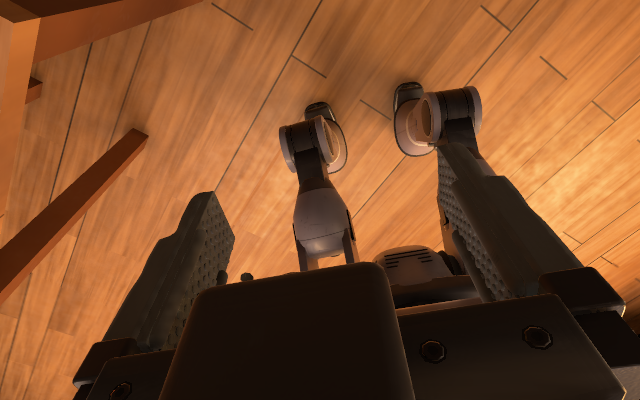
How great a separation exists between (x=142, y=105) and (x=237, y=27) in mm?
414

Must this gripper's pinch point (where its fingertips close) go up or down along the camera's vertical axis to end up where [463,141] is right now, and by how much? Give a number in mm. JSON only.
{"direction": "up", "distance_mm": 115}

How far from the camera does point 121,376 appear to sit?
74 millimetres

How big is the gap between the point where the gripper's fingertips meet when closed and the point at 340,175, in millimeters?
1184

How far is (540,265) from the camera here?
3.35 inches

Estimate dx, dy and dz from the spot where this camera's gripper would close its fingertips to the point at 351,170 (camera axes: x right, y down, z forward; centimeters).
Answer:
(11.3, -10.7, 116.7)

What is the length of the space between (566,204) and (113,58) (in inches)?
66.79

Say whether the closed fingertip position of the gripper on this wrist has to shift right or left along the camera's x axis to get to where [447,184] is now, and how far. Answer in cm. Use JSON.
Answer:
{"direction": "right", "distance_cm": 4.6}

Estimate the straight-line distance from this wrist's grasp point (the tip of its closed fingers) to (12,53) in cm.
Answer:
40.1

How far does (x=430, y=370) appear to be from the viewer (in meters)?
0.061

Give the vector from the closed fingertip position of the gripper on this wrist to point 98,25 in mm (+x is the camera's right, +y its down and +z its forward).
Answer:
(-316, -244, 349)

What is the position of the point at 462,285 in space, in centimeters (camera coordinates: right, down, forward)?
(22.6, 13.5, 56.9)

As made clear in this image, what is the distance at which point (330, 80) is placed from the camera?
3.750 feet

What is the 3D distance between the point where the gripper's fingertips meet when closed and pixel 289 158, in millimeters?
629

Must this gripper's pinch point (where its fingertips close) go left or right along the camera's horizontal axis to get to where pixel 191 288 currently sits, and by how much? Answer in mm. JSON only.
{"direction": "left", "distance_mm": 47}

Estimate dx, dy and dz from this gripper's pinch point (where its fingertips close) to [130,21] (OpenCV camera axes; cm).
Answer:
(-32.3, -29.9, 44.8)

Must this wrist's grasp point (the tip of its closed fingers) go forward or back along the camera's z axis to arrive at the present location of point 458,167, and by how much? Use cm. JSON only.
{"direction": "back", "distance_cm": 3.0}

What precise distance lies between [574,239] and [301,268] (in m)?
1.381

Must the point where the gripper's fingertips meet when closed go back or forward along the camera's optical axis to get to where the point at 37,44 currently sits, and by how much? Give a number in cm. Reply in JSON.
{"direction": "forward", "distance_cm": 23.9}

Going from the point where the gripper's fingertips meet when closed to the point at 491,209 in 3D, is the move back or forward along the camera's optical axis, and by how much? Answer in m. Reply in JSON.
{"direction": "back", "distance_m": 0.052}
